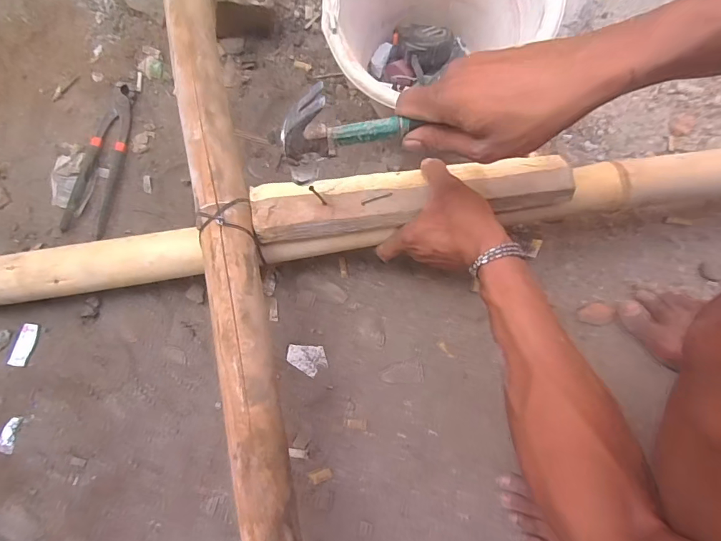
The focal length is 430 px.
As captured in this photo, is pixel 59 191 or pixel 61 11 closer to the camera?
pixel 59 191

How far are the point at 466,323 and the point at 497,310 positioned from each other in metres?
0.17

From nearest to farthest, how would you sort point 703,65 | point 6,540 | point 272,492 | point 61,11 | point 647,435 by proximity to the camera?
point 703,65
point 272,492
point 6,540
point 647,435
point 61,11

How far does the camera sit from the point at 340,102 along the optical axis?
0.61 meters

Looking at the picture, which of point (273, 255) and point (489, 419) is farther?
point (489, 419)

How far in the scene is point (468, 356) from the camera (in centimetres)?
53.8

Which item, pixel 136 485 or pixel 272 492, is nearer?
pixel 272 492

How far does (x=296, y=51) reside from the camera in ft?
2.07

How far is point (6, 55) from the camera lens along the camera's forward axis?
0.56 metres

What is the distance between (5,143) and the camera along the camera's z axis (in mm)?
538

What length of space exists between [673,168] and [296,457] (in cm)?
52.0

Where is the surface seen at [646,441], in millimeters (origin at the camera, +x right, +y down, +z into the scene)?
(312, 189, 512)

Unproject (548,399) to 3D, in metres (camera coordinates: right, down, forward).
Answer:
(0.135, 0.095, 0.332)

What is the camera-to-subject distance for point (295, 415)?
1.627 ft

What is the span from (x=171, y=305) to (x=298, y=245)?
0.18m

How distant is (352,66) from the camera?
45.8 cm

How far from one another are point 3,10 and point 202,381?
61.4cm

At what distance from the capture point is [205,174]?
0.41 meters

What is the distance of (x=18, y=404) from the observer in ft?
1.49

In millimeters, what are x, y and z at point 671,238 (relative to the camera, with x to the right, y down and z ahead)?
(399, -41, 608)

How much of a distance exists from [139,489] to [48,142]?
46.8cm

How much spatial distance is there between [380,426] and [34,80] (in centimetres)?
66.2

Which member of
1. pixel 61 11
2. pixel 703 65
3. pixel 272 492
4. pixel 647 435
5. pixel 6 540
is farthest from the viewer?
pixel 61 11
